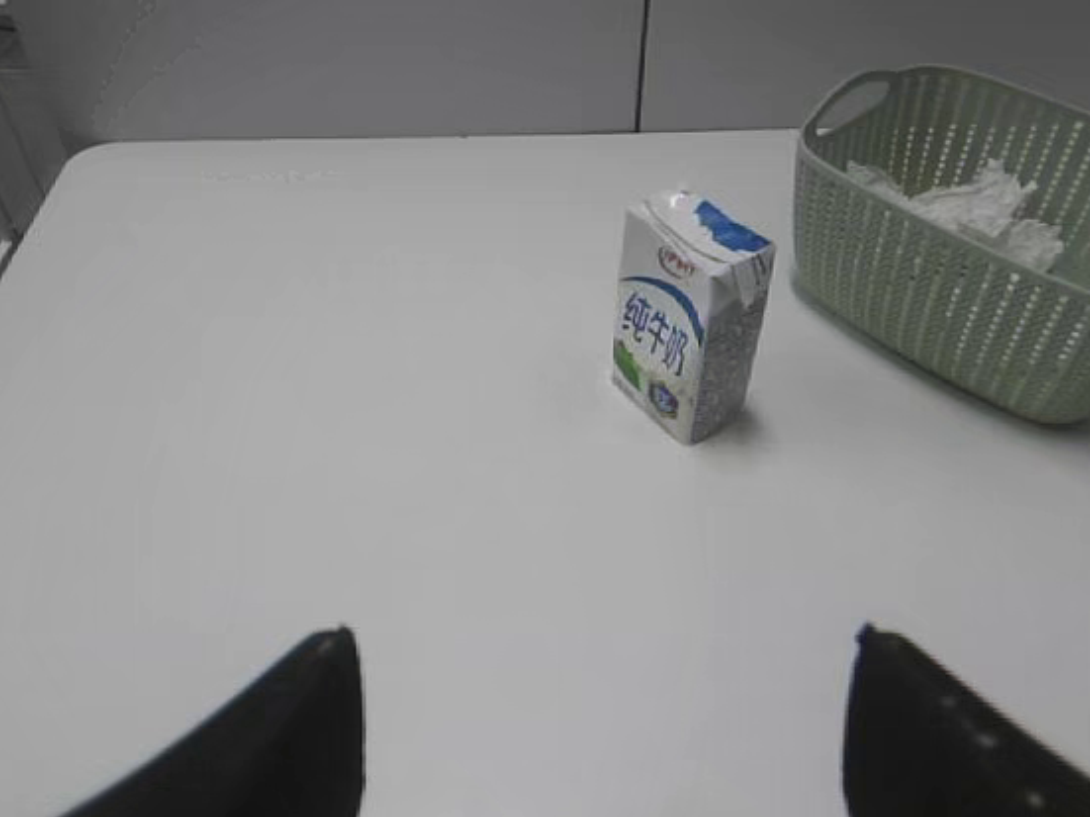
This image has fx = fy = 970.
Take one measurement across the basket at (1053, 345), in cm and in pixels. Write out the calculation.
Real span ~ 16.8 cm
Edge pixels: (935, 372), (1057, 104)
Span in pixels = sqrt((1057 - 935)**2 + (372 - 104)**2) = 294 px
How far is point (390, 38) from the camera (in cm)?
65.6
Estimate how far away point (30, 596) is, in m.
0.415
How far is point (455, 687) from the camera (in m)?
0.391
